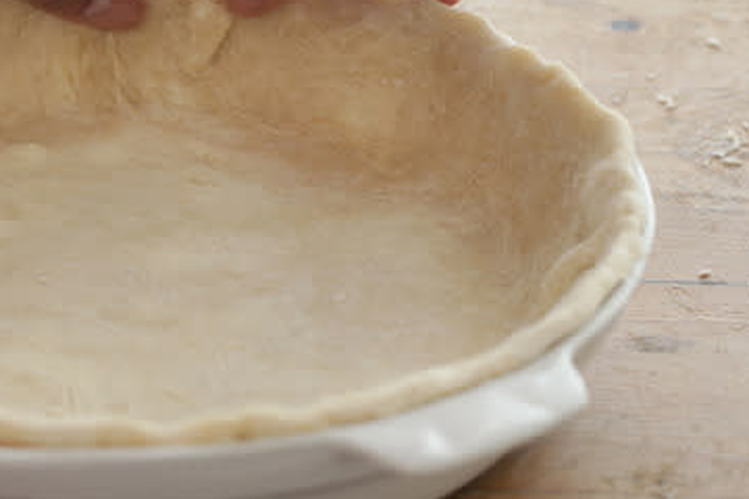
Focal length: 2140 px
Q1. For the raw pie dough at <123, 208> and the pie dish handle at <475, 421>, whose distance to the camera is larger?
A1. the raw pie dough

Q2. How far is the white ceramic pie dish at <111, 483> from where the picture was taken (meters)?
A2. approx. 0.479 meters

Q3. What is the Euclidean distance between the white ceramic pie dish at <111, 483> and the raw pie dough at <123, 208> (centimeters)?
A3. approx. 16.6 centimeters

